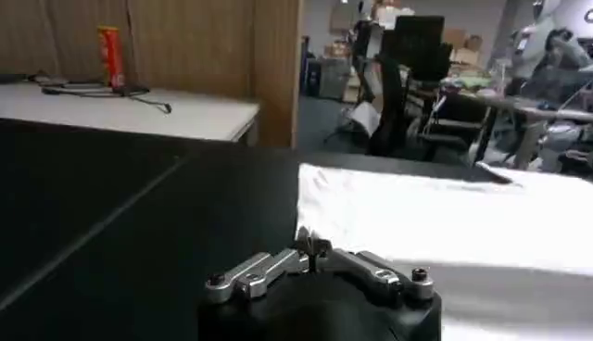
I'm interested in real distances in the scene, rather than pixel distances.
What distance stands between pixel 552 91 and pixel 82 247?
7.168ft

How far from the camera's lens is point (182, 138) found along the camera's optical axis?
0.64 metres

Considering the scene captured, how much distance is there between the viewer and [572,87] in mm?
1586

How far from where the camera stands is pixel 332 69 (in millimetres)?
6187

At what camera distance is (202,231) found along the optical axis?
33.9 cm

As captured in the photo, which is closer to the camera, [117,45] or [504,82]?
[117,45]

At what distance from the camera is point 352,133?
4.00 metres

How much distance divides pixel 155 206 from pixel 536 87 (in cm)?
220.0

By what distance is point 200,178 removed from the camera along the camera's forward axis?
464mm

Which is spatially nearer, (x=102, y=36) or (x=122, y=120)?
(x=122, y=120)

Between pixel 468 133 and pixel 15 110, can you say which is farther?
pixel 468 133

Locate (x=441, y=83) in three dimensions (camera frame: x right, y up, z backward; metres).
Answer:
(1.078, 0.637, -2.231)

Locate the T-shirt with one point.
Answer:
(435, 218)

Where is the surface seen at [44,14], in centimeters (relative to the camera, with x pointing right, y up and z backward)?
(-116.4, 72.7, -141.6)

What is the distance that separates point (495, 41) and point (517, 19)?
0.47 metres

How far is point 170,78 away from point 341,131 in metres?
3.03

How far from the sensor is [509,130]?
291.2cm

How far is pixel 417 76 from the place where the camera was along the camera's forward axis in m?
2.39
